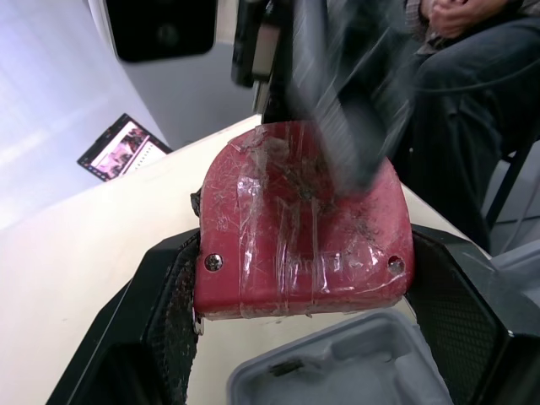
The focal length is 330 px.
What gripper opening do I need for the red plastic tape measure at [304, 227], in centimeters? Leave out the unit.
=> 5.4
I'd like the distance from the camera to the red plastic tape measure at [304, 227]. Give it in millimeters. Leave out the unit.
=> 86
